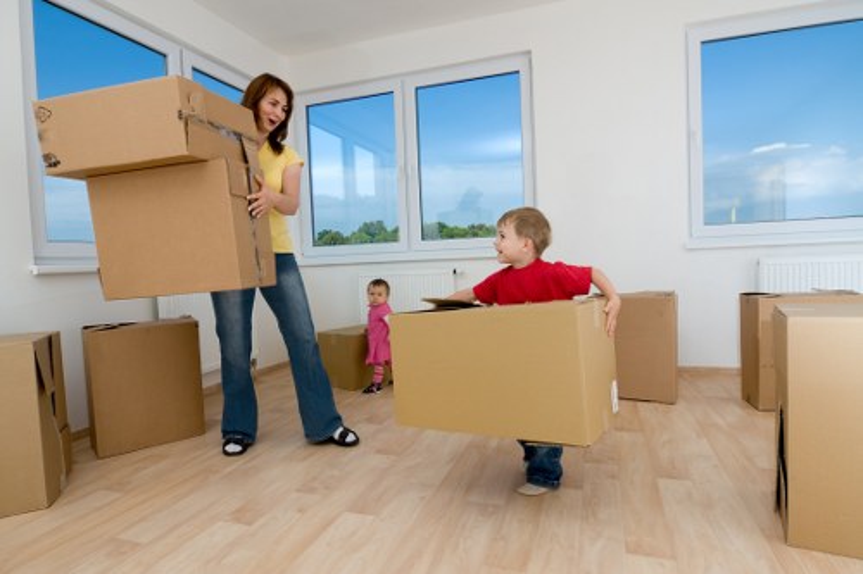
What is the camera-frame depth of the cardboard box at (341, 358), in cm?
289.8
